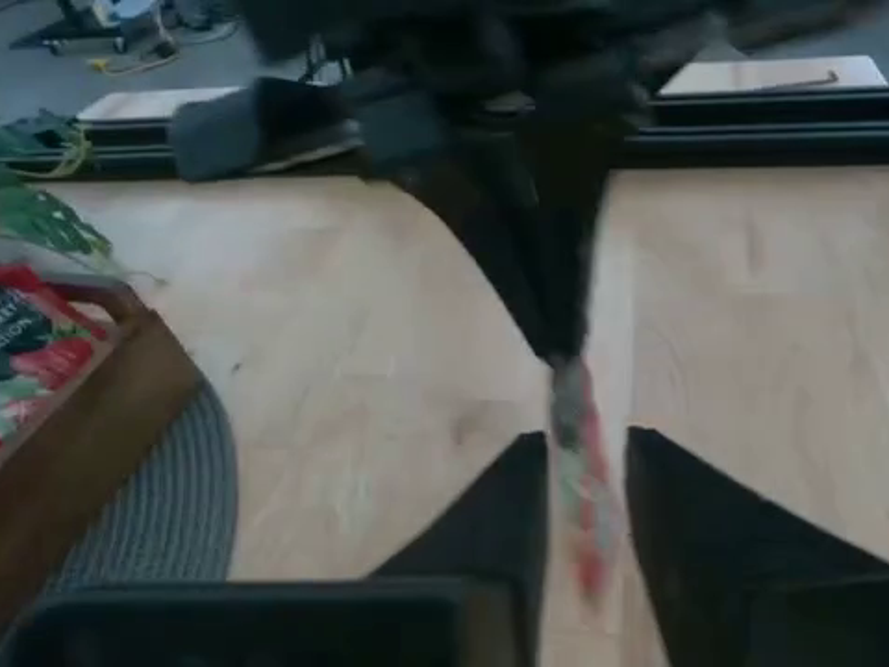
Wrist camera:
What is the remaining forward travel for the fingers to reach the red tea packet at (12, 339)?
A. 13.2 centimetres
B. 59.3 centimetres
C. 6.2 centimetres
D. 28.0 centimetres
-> A.
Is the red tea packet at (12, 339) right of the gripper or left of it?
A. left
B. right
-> A.
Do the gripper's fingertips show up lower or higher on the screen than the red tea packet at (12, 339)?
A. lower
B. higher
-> A.
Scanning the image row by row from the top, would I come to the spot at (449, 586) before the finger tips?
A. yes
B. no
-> B.
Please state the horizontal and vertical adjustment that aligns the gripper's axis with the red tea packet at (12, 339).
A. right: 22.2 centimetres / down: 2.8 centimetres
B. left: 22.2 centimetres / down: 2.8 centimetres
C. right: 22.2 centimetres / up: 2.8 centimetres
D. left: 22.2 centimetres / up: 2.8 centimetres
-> B.
